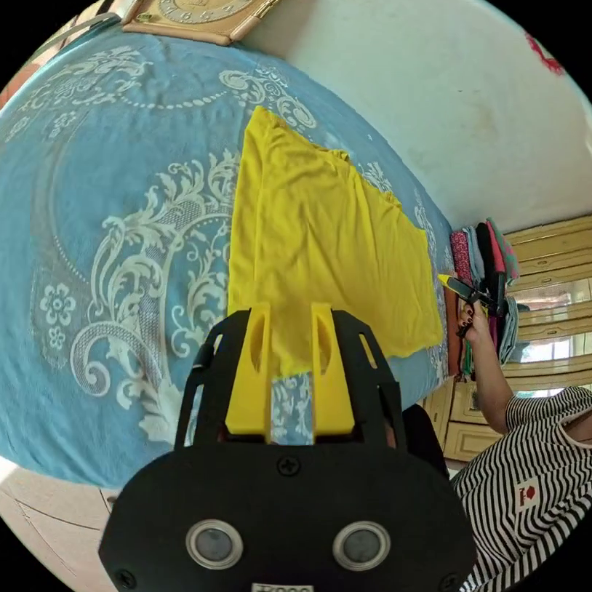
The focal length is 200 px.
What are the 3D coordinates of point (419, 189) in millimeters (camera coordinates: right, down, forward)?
(733, -641, 1005)

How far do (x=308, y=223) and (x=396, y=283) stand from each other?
1.159 feet

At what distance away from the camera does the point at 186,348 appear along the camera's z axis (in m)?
0.216

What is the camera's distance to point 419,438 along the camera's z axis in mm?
460

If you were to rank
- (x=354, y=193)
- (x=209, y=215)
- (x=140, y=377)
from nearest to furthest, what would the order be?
1. (x=140, y=377)
2. (x=209, y=215)
3. (x=354, y=193)

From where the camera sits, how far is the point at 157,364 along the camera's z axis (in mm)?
190

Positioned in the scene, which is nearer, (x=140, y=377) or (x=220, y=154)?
(x=140, y=377)

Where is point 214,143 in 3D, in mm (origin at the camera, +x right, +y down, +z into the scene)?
(-137, -267, 282)

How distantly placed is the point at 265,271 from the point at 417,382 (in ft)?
2.033

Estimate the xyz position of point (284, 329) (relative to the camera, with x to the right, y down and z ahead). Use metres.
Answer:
(-0.016, 0.044, 0.262)

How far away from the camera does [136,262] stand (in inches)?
7.66

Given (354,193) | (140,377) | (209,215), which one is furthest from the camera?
(354,193)

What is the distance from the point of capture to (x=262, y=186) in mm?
303

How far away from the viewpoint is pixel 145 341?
18.4 cm

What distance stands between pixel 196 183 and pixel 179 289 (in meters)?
0.163

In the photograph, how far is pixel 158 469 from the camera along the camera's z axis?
37 mm

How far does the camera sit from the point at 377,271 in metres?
0.469

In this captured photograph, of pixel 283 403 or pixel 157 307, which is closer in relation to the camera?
pixel 157 307

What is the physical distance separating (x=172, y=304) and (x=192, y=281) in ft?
0.125

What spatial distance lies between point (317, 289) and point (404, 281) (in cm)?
40.8

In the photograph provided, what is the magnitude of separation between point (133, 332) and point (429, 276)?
3.066ft

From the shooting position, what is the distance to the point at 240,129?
0.319 metres

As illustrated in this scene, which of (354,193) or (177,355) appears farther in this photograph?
(354,193)
